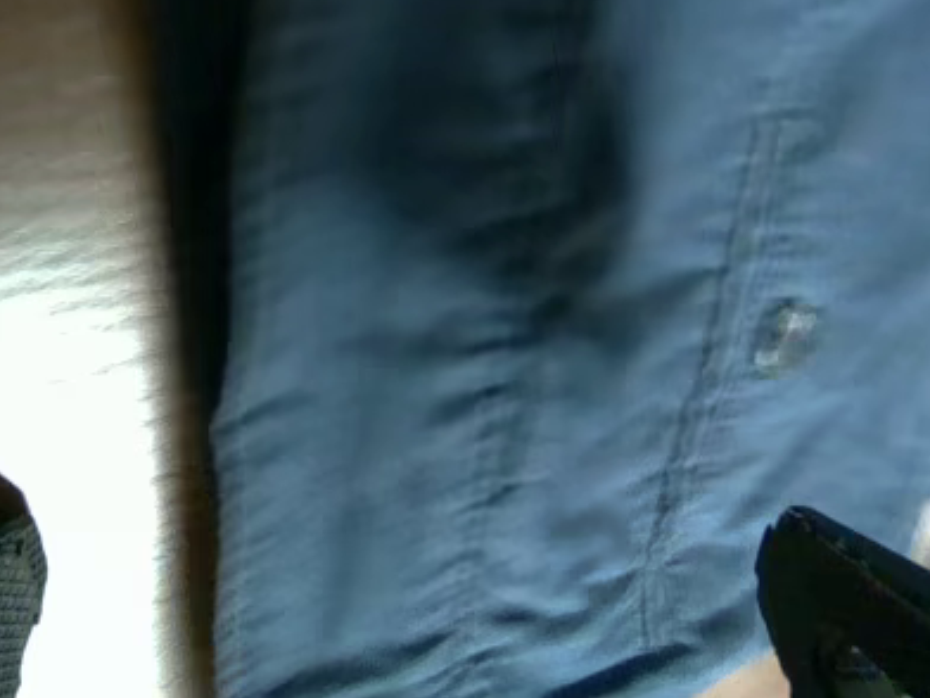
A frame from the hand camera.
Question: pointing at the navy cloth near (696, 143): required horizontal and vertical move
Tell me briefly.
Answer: Shift 56 mm to the right and 31 mm up.

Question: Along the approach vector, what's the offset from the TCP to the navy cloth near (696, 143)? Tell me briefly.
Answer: 72 mm in the pointing direction.

